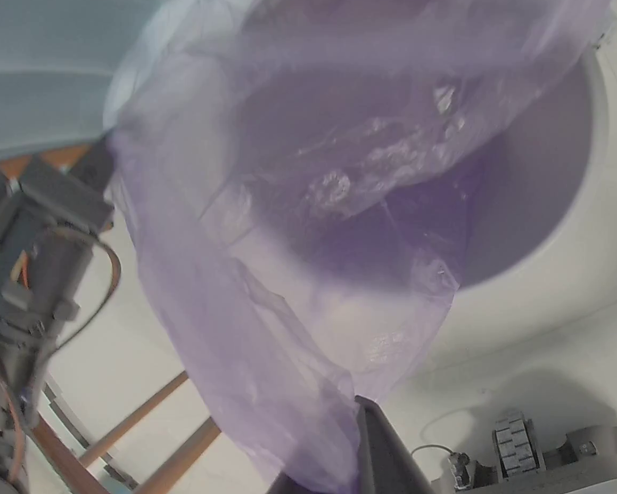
Camera-to-point (575, 157) range? -> 4.3 in
What's the distance to point (544, 193) from the camera position? -> 5.2 in
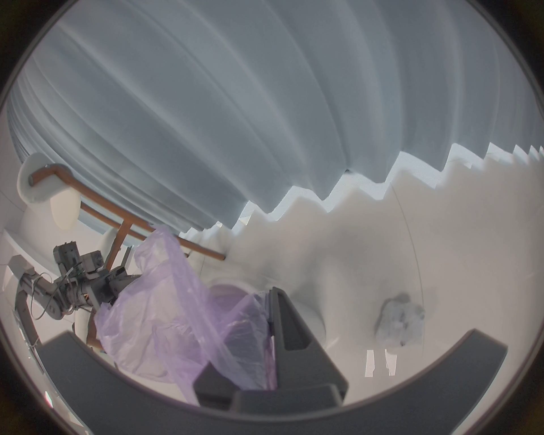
Camera-to-point (347, 215) range? -> 14.8 in
What's the distance to point (222, 263) from the camera position? -> 22.5 in
